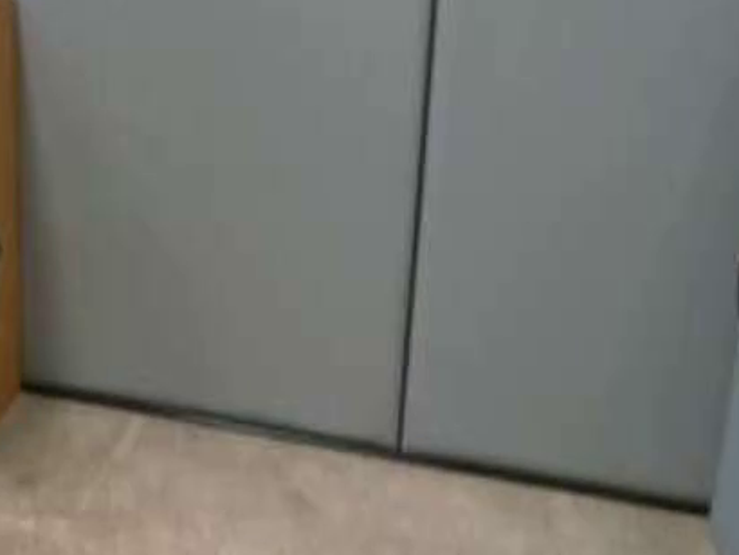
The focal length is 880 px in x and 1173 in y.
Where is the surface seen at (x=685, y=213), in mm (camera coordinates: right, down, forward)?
(376, -57, 1085)

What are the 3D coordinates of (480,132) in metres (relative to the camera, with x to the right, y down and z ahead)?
(0.132, -0.133, 1.091)

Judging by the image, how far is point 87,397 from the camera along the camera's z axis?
1.229 metres

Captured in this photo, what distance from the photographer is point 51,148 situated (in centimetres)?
115.3

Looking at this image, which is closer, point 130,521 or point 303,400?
point 130,521

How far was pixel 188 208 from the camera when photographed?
1.152 metres

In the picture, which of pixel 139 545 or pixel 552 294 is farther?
pixel 552 294

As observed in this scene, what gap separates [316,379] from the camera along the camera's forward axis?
118.7 centimetres

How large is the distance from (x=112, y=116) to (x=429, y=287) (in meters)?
0.448

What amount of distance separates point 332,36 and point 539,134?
268 mm

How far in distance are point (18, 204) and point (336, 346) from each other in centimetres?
45.9

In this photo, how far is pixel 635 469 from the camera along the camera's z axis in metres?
1.161

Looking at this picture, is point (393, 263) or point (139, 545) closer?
point (139, 545)

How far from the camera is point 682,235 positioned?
3.578ft

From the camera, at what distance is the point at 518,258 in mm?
1120

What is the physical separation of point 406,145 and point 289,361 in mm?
271

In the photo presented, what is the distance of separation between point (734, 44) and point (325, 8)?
0.476 m

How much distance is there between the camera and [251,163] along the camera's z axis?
1.130 meters

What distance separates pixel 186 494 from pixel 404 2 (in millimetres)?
521

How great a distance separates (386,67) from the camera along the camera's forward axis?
108.7 centimetres

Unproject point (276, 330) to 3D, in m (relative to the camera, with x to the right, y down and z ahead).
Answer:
(-0.128, 0.054, 1.176)
